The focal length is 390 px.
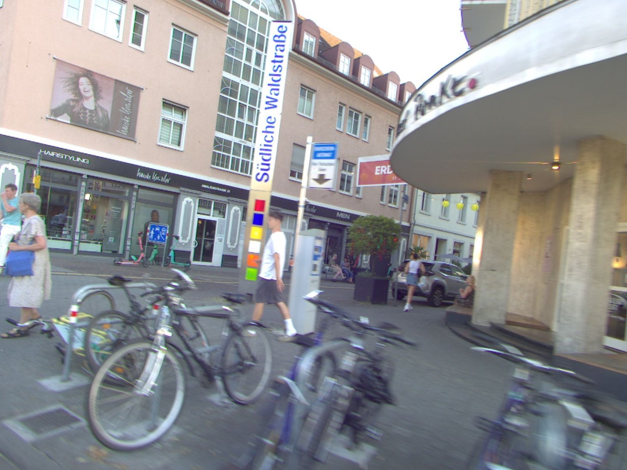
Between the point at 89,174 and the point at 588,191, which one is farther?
the point at 89,174

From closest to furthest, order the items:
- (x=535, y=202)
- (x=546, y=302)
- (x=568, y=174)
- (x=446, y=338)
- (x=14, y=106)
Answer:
(x=446, y=338), (x=568, y=174), (x=546, y=302), (x=535, y=202), (x=14, y=106)

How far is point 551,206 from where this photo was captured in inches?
382

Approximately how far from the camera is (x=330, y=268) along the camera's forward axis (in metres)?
19.4

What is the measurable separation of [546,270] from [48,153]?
1603 cm

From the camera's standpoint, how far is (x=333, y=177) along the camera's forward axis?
6.26m

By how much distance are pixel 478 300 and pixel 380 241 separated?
4.34m

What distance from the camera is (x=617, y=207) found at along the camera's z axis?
6.13 m

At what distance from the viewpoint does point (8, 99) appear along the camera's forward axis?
12.9m

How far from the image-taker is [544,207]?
10208 millimetres

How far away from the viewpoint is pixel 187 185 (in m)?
17.0

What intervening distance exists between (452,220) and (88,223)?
85.6ft

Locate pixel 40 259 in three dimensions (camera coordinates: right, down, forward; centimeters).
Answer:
(-317, 27, 437)

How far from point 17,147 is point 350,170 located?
17.9 metres

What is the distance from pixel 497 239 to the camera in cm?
864

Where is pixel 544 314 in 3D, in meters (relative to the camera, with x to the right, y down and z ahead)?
(5.37, 1.78, 9.16)

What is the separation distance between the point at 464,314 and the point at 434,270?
4.48 meters

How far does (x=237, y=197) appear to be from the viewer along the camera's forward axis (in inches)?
734

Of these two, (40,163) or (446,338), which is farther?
(40,163)

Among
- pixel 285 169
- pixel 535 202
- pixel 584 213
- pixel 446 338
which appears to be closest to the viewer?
pixel 584 213

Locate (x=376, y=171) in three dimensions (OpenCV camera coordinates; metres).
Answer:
(3.14, -3.07, 19.72)

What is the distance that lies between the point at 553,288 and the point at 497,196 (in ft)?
7.65

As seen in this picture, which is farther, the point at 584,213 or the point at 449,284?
the point at 449,284
